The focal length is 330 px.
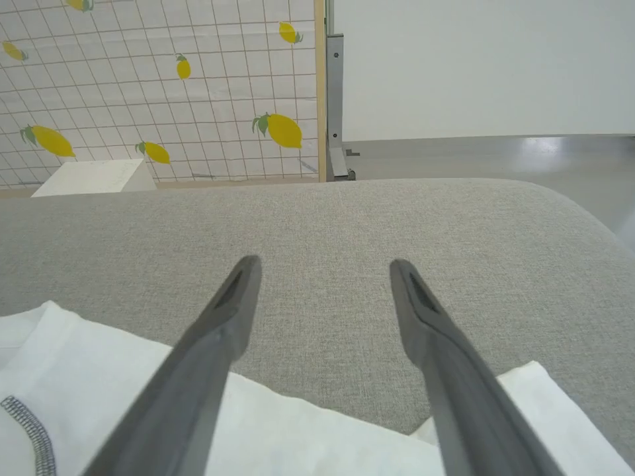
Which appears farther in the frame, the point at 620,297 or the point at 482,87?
the point at 482,87

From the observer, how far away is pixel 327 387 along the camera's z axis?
0.188 metres

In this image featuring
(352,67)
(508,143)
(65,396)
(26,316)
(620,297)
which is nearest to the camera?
(65,396)

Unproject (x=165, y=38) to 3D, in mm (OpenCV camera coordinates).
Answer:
(-308, -405, 642)

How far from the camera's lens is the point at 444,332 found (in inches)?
3.05

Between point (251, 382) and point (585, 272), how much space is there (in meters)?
0.284

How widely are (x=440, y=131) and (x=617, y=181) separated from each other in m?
0.543

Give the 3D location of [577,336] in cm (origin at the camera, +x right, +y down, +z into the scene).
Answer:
(18.2, 6.9, 22.4)

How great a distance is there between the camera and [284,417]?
17.6cm

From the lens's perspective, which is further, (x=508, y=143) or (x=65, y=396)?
(x=508, y=143)

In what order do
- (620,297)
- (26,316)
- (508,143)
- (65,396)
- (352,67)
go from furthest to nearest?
1. (508,143)
2. (352,67)
3. (620,297)
4. (26,316)
5. (65,396)

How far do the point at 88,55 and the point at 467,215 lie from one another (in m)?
0.802

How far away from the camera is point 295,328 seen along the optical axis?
0.216 m

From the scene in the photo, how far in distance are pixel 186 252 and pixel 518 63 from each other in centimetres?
98.8

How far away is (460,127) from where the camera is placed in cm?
97.5

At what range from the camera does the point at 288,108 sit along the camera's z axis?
29.31 inches

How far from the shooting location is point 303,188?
1.168 ft

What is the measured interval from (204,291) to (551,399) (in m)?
0.234

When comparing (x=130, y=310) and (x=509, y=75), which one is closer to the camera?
(x=130, y=310)

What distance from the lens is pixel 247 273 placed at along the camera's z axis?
0.099m

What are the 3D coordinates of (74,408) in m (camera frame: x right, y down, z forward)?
(-0.136, 0.096, 0.174)

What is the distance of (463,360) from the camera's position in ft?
0.231

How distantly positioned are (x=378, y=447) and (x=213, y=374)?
0.131 m
